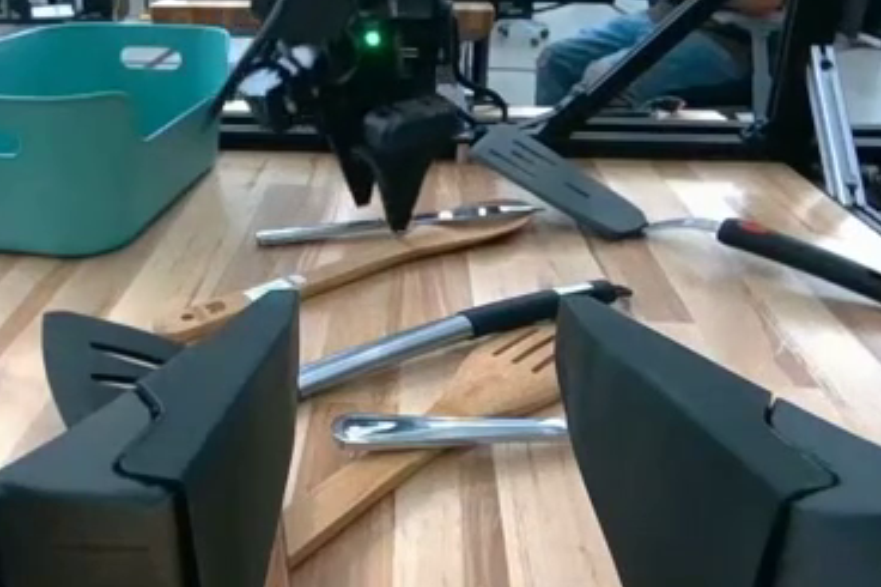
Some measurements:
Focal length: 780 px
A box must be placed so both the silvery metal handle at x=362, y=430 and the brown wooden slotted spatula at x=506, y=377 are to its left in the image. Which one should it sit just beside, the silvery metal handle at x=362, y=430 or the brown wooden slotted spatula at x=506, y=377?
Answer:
the brown wooden slotted spatula
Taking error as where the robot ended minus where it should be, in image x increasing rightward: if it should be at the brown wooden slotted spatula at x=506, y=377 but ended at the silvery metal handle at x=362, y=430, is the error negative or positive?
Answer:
negative
